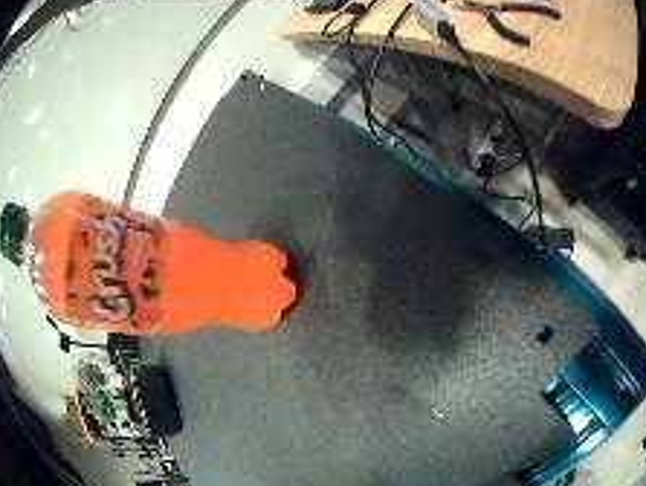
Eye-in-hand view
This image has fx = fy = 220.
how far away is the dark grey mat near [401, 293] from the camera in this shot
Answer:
about 13 centimetres
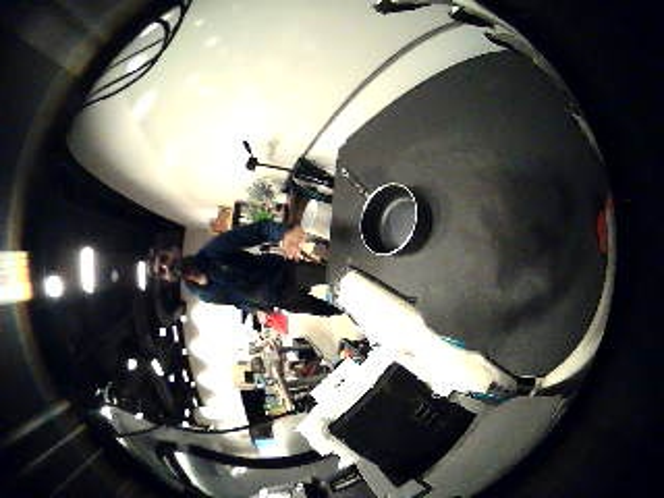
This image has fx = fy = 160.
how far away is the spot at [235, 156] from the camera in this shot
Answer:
about 105 centimetres
